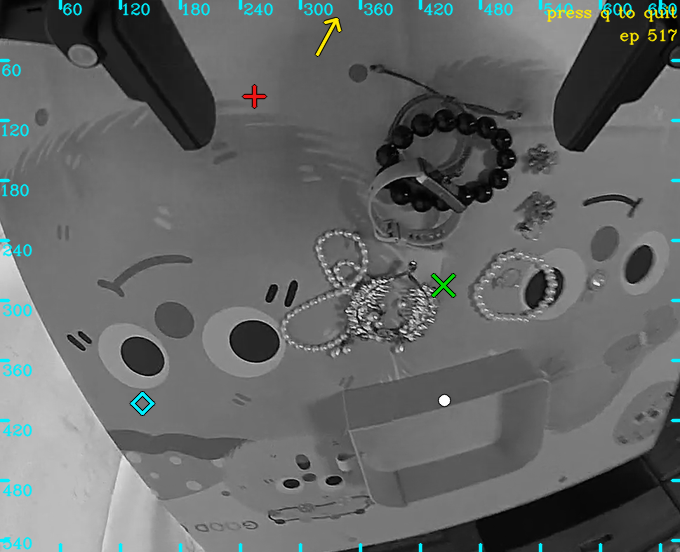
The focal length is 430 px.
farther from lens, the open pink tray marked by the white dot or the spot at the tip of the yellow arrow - The open pink tray marked by the white dot
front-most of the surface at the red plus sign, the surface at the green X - The surface at the red plus sign
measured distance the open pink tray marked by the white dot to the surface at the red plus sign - 0.27 meters
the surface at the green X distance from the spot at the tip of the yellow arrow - 0.21 meters
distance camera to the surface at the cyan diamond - 0.36 meters
